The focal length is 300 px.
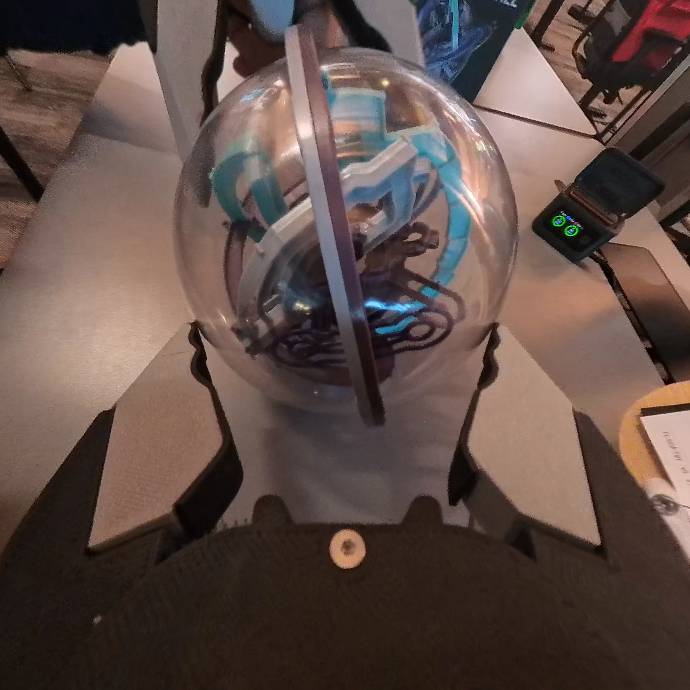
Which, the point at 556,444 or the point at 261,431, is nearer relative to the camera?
the point at 556,444

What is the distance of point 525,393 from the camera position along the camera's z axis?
0.087 meters

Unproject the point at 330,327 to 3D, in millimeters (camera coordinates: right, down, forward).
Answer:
(-5, -6, 96)

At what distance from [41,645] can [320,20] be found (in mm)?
263

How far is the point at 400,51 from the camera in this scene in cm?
15.3

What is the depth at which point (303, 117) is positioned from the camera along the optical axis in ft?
0.261

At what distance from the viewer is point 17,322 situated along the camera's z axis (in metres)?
0.196

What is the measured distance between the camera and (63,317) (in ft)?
0.668

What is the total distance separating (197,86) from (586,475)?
21.1 cm

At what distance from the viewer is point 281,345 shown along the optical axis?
10.4 centimetres

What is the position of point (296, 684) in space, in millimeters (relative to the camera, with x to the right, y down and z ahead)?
(-6, 42, 38)

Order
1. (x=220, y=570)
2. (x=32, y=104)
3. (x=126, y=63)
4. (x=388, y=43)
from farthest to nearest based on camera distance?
(x=32, y=104) > (x=126, y=63) > (x=388, y=43) > (x=220, y=570)

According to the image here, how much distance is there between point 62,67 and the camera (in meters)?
1.381

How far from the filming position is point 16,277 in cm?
20.8

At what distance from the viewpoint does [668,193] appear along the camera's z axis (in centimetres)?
53.2

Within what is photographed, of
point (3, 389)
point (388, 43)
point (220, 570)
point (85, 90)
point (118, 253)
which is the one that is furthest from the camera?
point (85, 90)

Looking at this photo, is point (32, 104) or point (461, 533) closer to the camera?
point (461, 533)

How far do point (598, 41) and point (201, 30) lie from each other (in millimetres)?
2977

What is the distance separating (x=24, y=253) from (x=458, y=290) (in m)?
0.296

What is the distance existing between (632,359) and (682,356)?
81 millimetres

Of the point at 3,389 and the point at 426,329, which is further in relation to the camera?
the point at 3,389

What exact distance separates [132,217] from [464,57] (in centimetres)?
40.0

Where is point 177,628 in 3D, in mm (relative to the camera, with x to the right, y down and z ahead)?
(-23, 39, 42)
